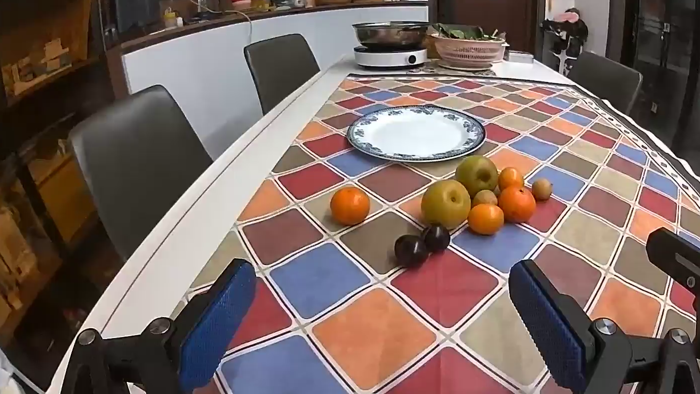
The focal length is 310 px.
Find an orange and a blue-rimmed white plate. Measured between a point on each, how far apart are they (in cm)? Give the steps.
Orange: pixel (348, 203), depth: about 29.4 cm
Blue-rimmed white plate: pixel (406, 134), depth: about 49.1 cm
Gap in the image plane: about 11.8 cm
Depth gap = 49.1 - 29.4 = 19.7 cm
Total distance = sqrt(gap in the image plane^2 + depth gap^2) = sqrt(11.8^2 + 19.7^2) = 23.0 cm
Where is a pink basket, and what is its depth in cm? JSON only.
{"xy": [473, 55], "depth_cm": 86.0}
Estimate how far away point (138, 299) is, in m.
0.209
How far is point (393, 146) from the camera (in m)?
0.452
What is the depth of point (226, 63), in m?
1.145
